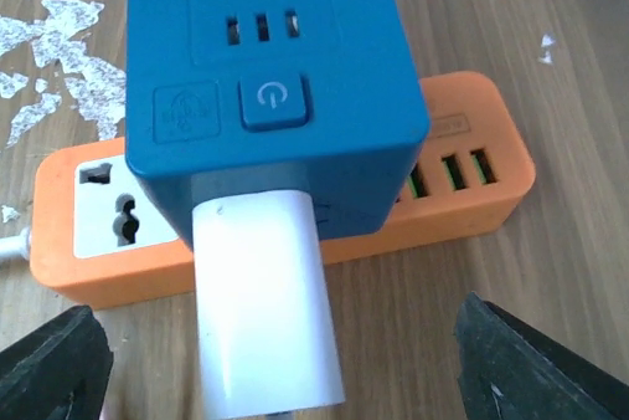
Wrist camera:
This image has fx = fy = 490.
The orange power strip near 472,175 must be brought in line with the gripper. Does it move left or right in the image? Left
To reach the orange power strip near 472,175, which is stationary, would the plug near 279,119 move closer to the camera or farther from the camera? Farther
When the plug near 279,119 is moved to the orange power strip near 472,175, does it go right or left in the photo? Right
